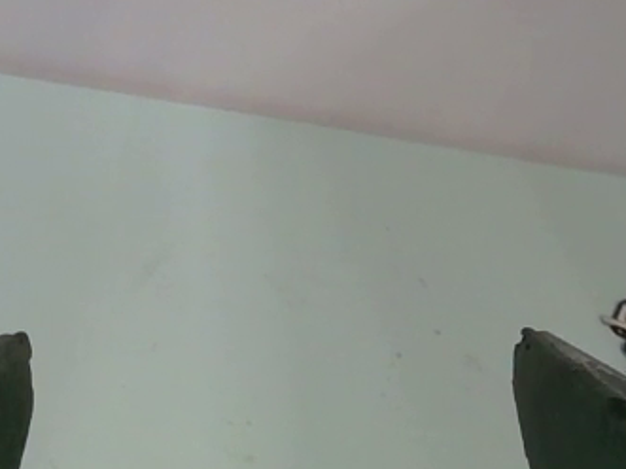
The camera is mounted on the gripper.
What's the range from the camera to the surface at x=377, y=205?
Roughly 0.746 m

Work out how far the surface at x=377, y=205 is from the surface at x=485, y=176.
Roughly 0.142 m

So how far away from us is the surface at x=63, y=439 in this picture?
Roughly 0.499 m

Please tell me whether the surface at x=420, y=445 or the surface at x=498, y=186 is farther from the camera.
The surface at x=498, y=186

Compare the surface at x=222, y=326 with the surface at x=485, y=176: which one is closer to the camera?
The surface at x=222, y=326

